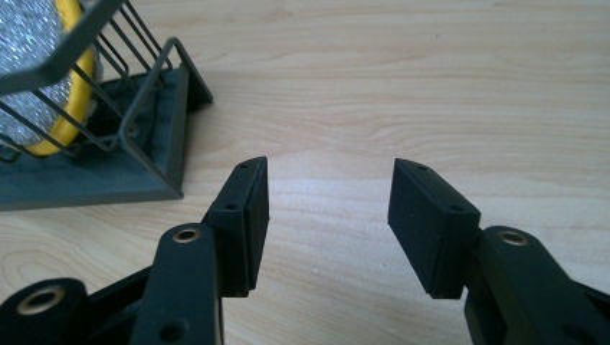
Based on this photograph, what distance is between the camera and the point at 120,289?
0.064 meters

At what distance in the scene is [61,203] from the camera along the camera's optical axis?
222mm

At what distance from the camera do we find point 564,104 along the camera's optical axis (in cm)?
16.8

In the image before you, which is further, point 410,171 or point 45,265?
point 45,265

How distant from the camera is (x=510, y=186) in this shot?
0.500 feet

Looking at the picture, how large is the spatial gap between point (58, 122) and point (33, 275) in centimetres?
11.0

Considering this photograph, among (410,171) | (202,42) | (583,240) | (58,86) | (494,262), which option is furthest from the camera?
(202,42)

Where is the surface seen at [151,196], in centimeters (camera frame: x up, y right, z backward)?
(-1.6, -10.0, -20.5)

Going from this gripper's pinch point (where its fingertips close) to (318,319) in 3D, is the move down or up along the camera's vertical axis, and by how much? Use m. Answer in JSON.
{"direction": "down", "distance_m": 0.062}

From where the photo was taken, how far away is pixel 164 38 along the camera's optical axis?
350mm

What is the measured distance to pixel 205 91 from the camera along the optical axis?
246 millimetres

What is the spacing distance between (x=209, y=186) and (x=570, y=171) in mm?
198

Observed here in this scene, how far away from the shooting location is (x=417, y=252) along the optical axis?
0.087 m

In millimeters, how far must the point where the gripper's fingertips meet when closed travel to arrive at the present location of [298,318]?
72

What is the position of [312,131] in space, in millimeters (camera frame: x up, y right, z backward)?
(27, 6, -208)

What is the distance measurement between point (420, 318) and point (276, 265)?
0.072 m

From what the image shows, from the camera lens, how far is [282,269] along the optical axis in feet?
0.529

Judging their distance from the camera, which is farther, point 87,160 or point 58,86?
point 87,160

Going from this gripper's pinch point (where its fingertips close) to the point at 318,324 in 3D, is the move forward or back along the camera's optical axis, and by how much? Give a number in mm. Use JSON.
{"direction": "forward", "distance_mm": 30}

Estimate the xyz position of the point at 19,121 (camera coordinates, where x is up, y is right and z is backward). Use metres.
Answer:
(0.028, -0.155, -0.169)

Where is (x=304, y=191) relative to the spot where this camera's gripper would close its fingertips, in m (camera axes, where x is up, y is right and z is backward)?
(-0.005, -0.009, -0.071)

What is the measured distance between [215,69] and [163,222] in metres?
0.151

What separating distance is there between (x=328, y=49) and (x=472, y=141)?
0.459ft

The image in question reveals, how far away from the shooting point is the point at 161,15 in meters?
0.389

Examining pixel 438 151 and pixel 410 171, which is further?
pixel 438 151

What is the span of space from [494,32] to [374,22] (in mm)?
91

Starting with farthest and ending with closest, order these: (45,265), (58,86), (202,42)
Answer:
(202,42) → (45,265) → (58,86)
